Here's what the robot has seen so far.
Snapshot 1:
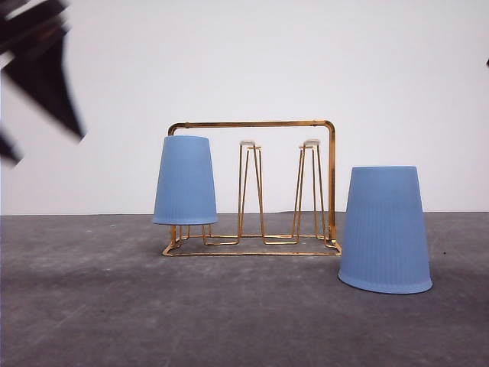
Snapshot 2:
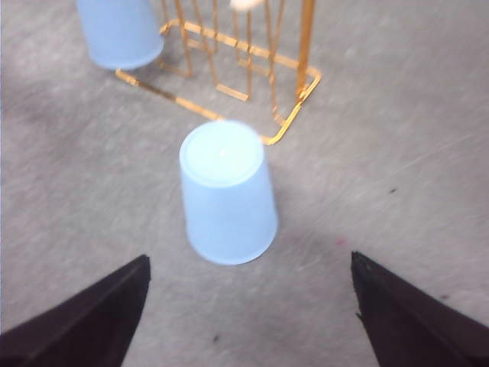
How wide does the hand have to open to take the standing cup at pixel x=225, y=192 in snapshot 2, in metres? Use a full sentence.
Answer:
The real width of the standing cup at pixel x=225, y=192 in snapshot 2 is roughly 0.066 m.
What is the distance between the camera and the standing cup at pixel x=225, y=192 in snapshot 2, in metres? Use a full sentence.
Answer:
The standing cup at pixel x=225, y=192 in snapshot 2 has a depth from the camera of 0.221 m.
